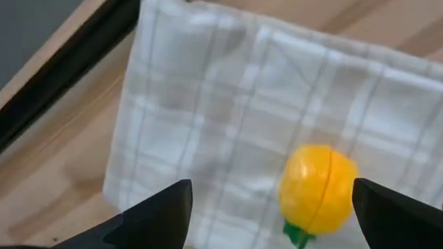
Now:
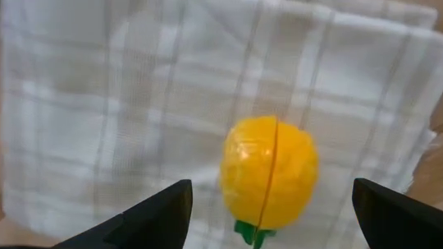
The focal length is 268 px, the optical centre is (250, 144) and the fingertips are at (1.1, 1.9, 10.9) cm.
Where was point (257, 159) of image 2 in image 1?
[314, 178]
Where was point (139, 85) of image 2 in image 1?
[222, 108]
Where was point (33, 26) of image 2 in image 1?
[154, 60]
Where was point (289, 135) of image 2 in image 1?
[340, 162]
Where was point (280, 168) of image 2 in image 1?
[332, 187]
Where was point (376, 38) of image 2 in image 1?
[418, 92]
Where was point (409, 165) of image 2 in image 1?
[439, 198]
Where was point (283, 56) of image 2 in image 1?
[339, 98]
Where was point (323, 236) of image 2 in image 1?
out of view
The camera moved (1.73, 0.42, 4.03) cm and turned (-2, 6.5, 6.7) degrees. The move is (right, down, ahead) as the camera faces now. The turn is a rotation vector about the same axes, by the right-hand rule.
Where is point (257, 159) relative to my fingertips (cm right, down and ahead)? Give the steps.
Same point in image 1: (314, 178)
Lens distortion: small
Corrected for the turn = (314, 178) rotated by (2, -6.5, -6.7) degrees = (285, 162)
Disparity in x = 285 - 257 = 28 px
Pixels from centre = 285 - 250 = 35 px
Depth = (focal length * move right - pixels from centre * move ahead) / disparity = (268 * 1.73 - 35 * 4.03) / 28 = (463.64 - 141.05) / 28 = 322.59 / 28 = 11.5 cm
Right of the camera = (x - centre x) * depth / focal length = (257 - 250) * 11.5 / 268 = 0.3 cm
Down from the camera = (y - centre y) * depth / focal length = (159 - 144) * 11.5 / 268 = 0.6 cm
From the fingertips = (right, down, depth) - fingertips = (0.3, 0.6, 11.5) - (1.1, 1.9, 10.9) = (-0.8, -1.3, 0.6) cm
Between the fingers? maybe
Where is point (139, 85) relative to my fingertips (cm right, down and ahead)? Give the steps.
Same point in image 1: (222, 108)
Lens distortion: small
Corrected for the turn = (222, 108) rotated by (2, -6.5, -6.7) degrees = (186, 103)
Disparity in x = 186 - 139 = 47 px
Pixels from centre = 186 - 250 = -64 px
Depth = (focal length * move right - pixels from centre * move ahead) / disparity = (268 * 1.73 - (-64) * 4.03) / 47 = (463.64 - (-257.92)) / 47 = 721.56 / 47 = 15.4 cm
Right of the camera = (x - centre x) * depth / focal length = (139 - 250) * 15.4 / 268 = -6.4 cm
Down from the camera = (y - centre y) * depth / focal length = (85 - 144) * 15.4 / 268 = -3.4 cm
From the fingertips = (right, down, depth) - fingertips = (-6.4, -3.4, 15.4) - (1.1, 1.9, 10.9) = (-7.5, -5.3, 4.5) cm
Between the fingers? no
